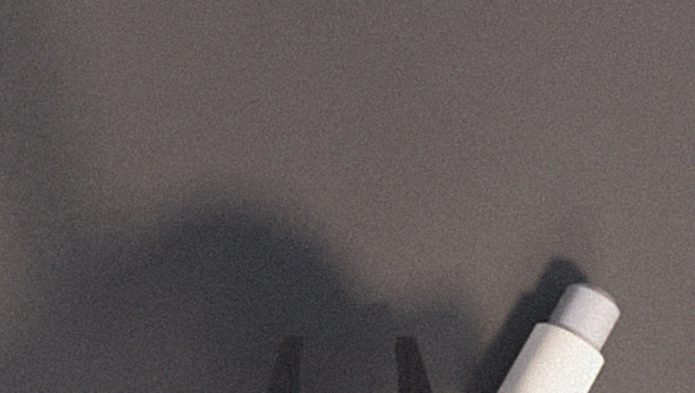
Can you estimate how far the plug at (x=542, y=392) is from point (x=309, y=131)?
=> 8.0 centimeters
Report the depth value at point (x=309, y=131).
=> 19.9 centimeters
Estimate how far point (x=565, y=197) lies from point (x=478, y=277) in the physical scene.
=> 3.1 centimeters
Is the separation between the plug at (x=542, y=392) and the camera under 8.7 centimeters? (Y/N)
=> N
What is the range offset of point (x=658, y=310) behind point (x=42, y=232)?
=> 2.8 centimeters
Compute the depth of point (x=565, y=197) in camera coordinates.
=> 21.0 centimeters
